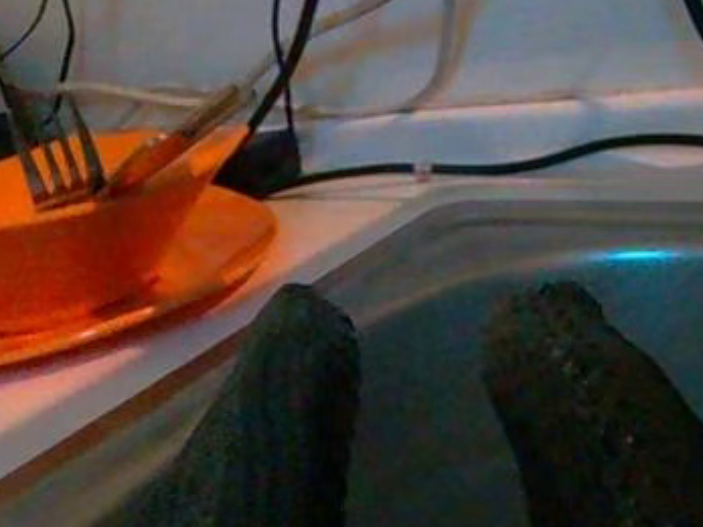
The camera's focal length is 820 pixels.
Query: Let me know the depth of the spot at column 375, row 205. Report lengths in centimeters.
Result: 44 centimeters
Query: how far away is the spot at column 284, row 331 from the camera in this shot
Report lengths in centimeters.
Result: 9 centimeters
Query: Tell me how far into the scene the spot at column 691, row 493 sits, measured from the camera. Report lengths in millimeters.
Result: 62 millimeters
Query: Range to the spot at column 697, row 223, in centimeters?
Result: 32 centimeters
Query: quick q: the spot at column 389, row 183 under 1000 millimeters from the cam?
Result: yes
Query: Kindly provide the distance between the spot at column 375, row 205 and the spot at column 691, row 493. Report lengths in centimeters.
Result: 38 centimeters
